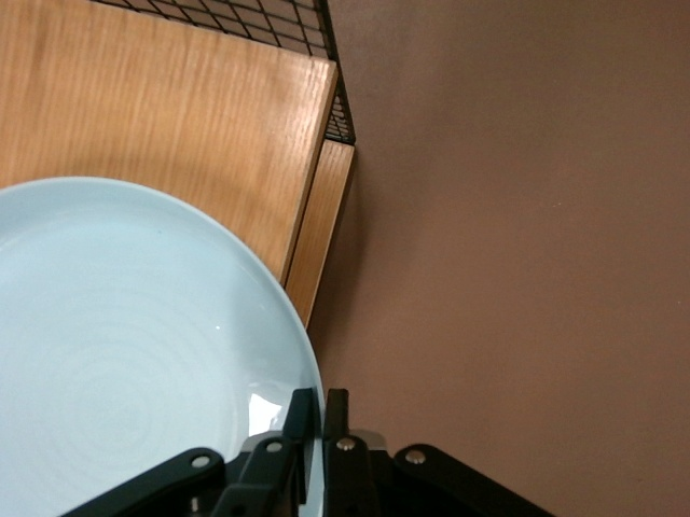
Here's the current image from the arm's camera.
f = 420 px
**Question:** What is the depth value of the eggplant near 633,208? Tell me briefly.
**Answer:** I don't see any eggplant in this image.

